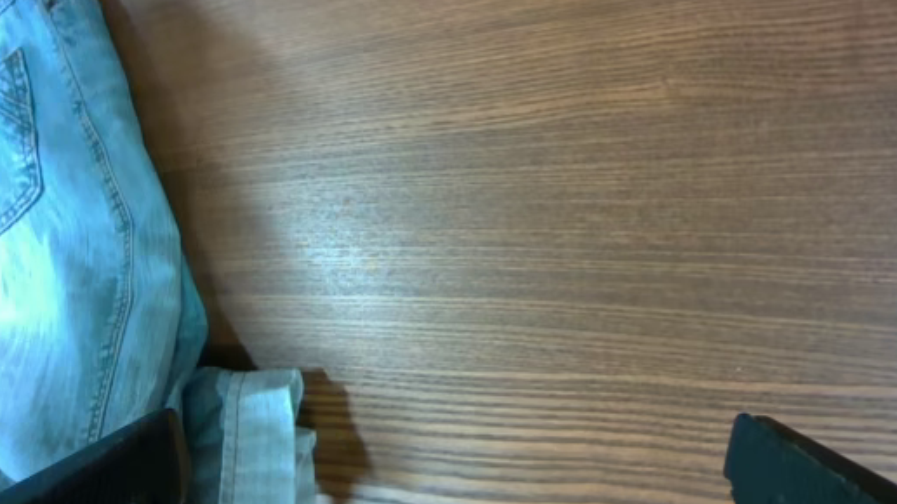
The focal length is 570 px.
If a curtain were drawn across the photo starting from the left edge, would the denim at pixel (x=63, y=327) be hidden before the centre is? Yes.
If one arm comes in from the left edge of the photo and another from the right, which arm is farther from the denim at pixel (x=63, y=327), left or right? Right.
